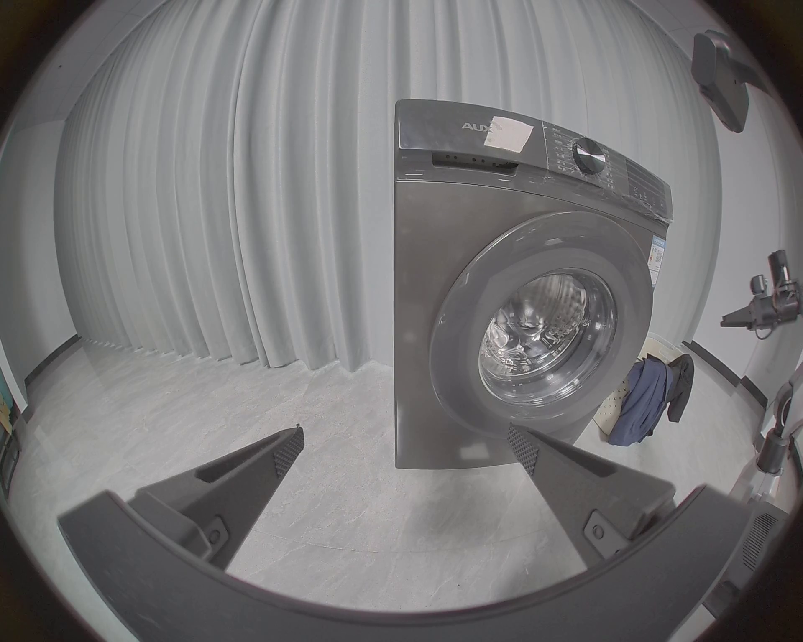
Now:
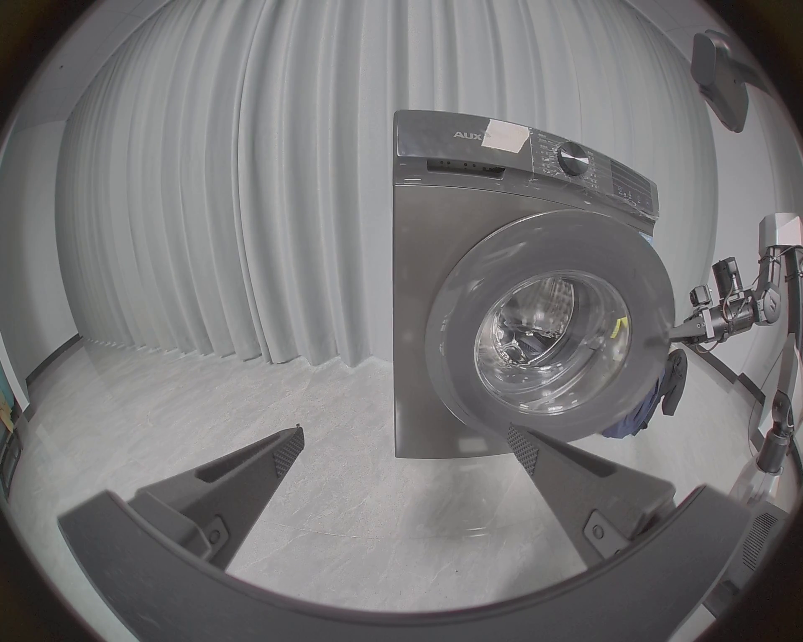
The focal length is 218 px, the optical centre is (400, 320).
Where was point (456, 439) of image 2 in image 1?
[458, 447]
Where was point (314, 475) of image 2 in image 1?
[312, 485]
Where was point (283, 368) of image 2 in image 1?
[281, 372]
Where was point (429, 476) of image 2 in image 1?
[430, 488]
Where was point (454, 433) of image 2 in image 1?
[456, 441]
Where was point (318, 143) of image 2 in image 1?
[316, 139]
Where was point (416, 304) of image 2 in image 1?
[419, 312]
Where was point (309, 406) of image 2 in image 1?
[307, 413]
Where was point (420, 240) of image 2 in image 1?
[424, 242]
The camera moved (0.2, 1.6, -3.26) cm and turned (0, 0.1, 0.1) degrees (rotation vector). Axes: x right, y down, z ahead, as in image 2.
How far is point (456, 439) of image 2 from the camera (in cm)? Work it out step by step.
Match in image 1: (458, 447)
Lens distortion: too large to triangulate
Estimated depth ≈ 55.0 cm
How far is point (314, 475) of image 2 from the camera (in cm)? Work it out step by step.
Match in image 1: (312, 485)
Lens distortion: too large to triangulate
Estimated depth ≈ 54.9 cm
